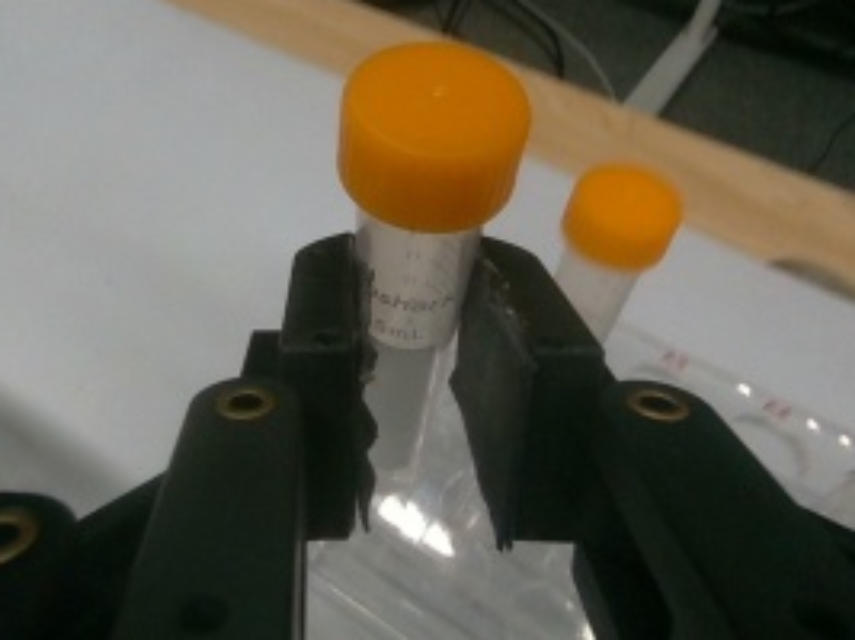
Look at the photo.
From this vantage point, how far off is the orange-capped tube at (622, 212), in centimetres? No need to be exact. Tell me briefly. Somewhere near 13 cm.
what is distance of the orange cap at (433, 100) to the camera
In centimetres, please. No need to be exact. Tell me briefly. Around 6 cm.
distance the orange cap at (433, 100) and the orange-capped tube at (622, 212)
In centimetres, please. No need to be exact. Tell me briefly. It comes to 8 cm.
